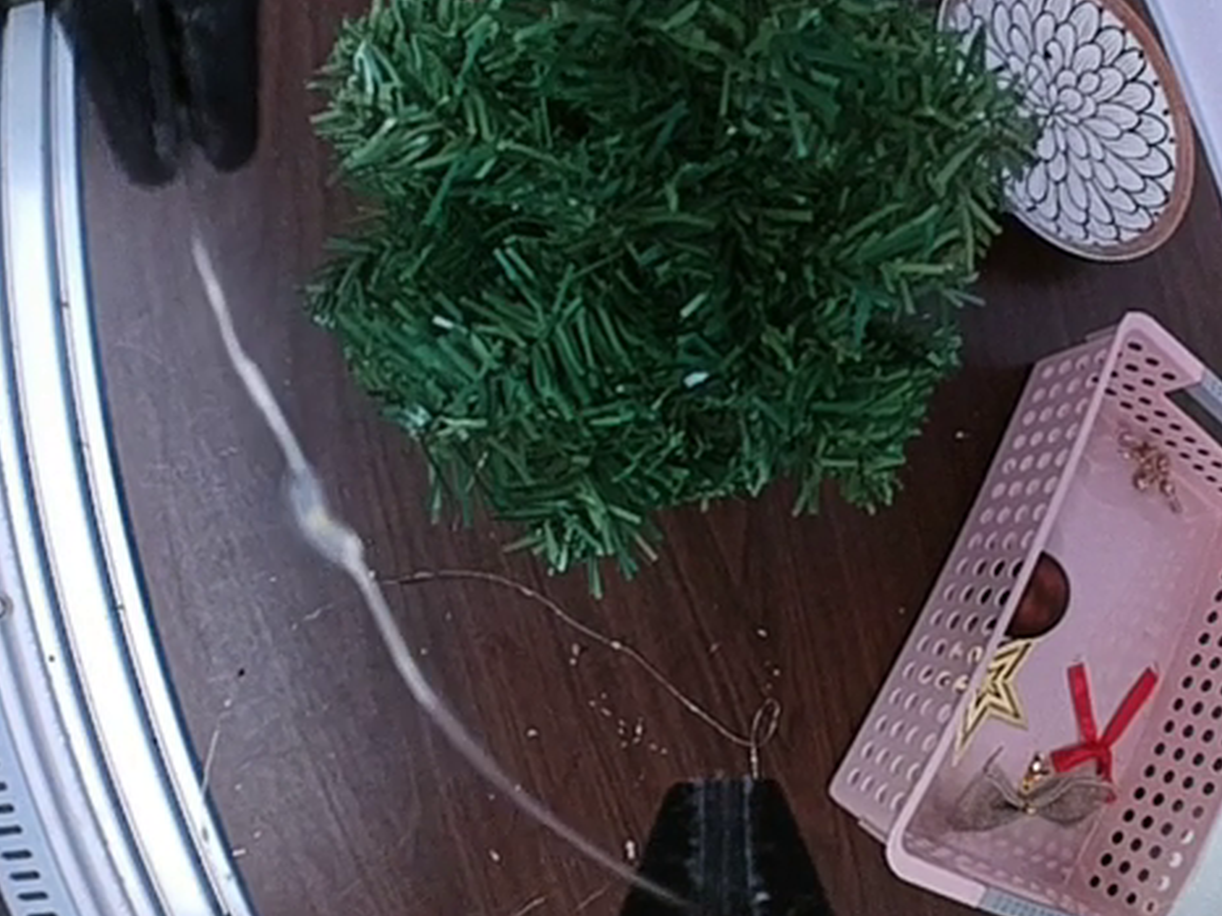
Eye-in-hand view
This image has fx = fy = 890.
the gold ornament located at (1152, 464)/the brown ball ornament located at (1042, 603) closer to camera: brown ball ornament
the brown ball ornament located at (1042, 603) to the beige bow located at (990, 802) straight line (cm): 12.3
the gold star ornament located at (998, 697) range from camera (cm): 44.2
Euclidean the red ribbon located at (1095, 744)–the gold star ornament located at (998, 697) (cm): 8.6
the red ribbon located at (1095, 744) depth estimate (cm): 45.8
